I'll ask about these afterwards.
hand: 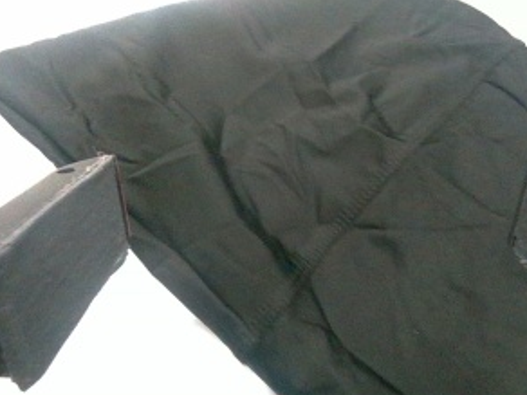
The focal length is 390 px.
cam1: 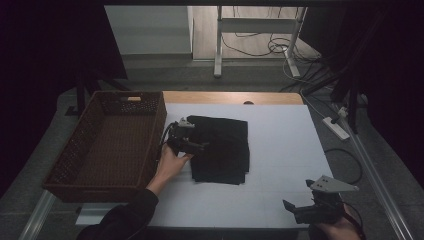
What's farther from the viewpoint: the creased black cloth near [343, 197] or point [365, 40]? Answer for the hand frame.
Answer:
point [365, 40]
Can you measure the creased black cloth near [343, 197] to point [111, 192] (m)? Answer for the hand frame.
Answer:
0.097
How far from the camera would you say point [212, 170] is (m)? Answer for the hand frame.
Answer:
0.151
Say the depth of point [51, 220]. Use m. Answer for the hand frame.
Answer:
0.067
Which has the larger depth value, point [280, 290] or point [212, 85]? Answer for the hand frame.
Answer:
point [212, 85]
